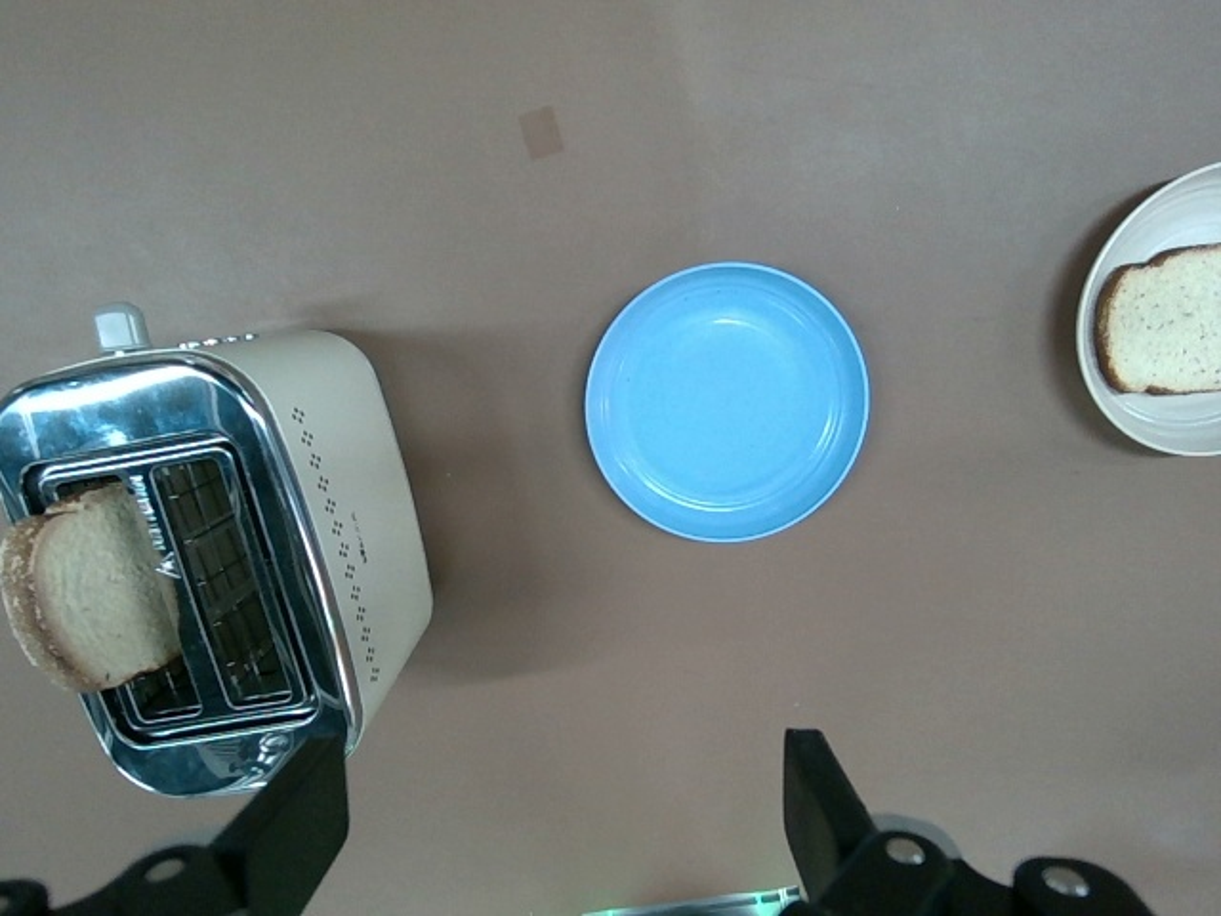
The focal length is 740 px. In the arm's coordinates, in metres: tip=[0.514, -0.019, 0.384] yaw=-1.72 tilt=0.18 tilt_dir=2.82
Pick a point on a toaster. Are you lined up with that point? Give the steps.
Toaster: pixel (252, 443)
Going straight down, the gripper lands at: (617, 414)
Gap right in the image ~ -0.178 m
Gap up in the image ~ 0.022 m, ignoring height (the point only appears below the landing spot because of the viewpoint)
Image right, in the arm's axes = (cos(yaw), sin(yaw)) = (cos(-1.72), sin(-1.72)) = (-0.149, -0.989)
Image up, in the arm's axes = (-sin(yaw), cos(yaw)) = (0.989, -0.149)
Move = gap right * image right + gap up * image up = -0.178 * (-0.149, -0.989) + 0.022 * (0.989, -0.149) = (0.048, 0.173) m
Target = tip + move = (0.514, -0.019) + (0.048, 0.173) = (0.562, 0.154) m
Distance to move = sqrt(0.048**2 + 0.173**2) = 0.180 m
Lined up (within 0.02 m)? 0.180 >= 0.02, so no
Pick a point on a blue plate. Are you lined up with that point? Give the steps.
Blue plate: pixel (727, 395)
Going straight down, the gripper lands at: (617, 414)
Gap right in the image ~ 0.079 m
Gap up in the image ~ 0.011 m
Image right, in the arm's axes = (cos(yaw), sin(yaw)) = (cos(-1.72), sin(-1.72)) = (-0.149, -0.989)
Image up, in the arm's axes = (-sin(yaw), cos(yaw)) = (0.989, -0.149)
Move = gap right * image right + gap up * image up = 0.079 * (-0.149, -0.989) + 0.011 * (0.989, -0.149) = (-0.001, -0.080) m
Target = tip + move = (0.514, -0.019) + (-0.001, -0.080) = (0.513, -0.099) m
Distance to move = sqrt((-0.001)**2 + (-0.080)**2) = 0.080 m
Lined up (within 0.02 m)? 0.080 >= 0.02, so no
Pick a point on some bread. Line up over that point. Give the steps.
Bread: pixel (90, 605)
Going straight down, the gripper lands at: (617, 414)
Gap right in the image ~ -0.260 m
Gap up in the image ~ -0.054 m
Image right, in the arm's axes = (cos(yaw), sin(yaw)) = (cos(-1.72), sin(-1.72)) = (-0.149, -0.989)
Image up, in the arm's axes = (-sin(yaw), cos(yaw)) = (0.989, -0.149)
Move = gap right * image right + gap up * image up = -0.260 * (-0.149, -0.989) + (-0.054) * (0.989, -0.149) = (-0.015, 0.265) m
Target = tip + move = (0.514, -0.019) + (-0.015, 0.265) = (0.499, 0.246) m
Distance to move = sqrt((-0.015)**2 + 0.265**2) = 0.265 m
Lined up to begin with (within 0.02 m)? 0.265 >= 0.02, so no
